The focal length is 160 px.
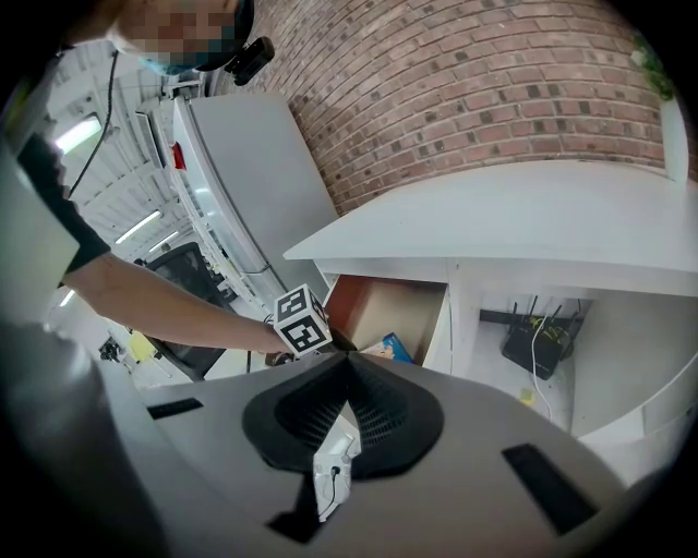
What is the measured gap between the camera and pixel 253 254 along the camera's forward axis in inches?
23.88

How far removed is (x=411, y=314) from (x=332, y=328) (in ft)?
0.608

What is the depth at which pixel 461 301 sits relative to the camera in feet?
0.745

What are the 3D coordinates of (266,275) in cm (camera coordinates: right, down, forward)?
(-34.0, -0.3, 64.9)

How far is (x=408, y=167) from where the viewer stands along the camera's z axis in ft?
1.966

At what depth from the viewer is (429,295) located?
14.18 inches

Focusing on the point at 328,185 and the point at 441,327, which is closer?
the point at 441,327

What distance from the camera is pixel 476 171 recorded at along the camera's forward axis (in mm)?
404

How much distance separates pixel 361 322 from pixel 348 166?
2.508ft

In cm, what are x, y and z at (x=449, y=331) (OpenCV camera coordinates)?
(17.8, 9.8, 25.4)

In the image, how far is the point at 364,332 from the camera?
0.424 m

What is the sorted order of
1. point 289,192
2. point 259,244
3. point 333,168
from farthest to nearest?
point 333,168 → point 289,192 → point 259,244

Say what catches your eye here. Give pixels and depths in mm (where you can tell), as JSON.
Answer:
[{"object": "brick wall", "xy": [490, 87]}, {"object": "box", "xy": [392, 350], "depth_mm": 320}, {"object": "drawer", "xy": [382, 312], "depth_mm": 422}]

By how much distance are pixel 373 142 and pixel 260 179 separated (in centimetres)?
52.0

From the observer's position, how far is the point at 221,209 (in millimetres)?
508

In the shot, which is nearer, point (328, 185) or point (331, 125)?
point (331, 125)

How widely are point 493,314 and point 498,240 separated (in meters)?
0.861

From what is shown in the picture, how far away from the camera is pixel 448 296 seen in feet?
0.783
